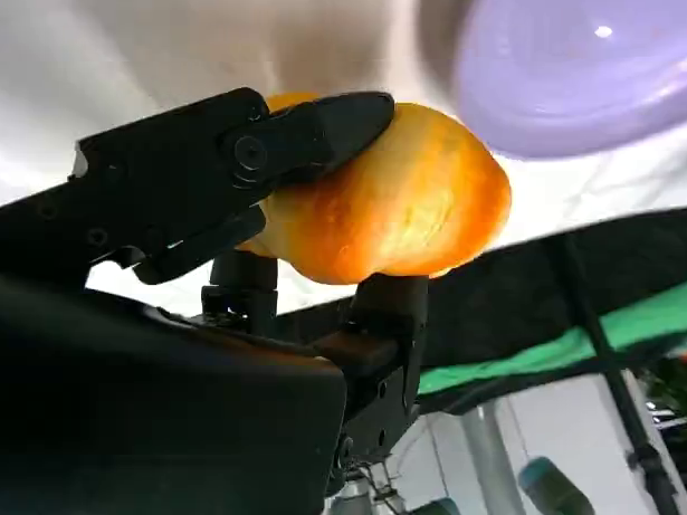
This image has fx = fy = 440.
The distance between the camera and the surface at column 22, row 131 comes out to 18.8 cm.
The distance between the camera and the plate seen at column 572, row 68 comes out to 21.2 cm.
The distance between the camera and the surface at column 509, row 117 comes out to 22.6 cm.
